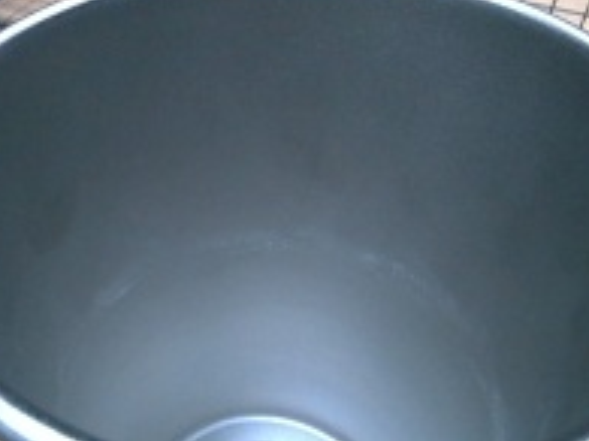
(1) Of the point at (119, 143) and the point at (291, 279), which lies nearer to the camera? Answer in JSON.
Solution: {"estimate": "point at (119, 143)"}
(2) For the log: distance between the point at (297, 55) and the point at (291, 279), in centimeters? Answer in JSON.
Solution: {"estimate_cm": 4.8}
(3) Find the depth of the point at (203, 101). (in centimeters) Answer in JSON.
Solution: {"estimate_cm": 10.6}
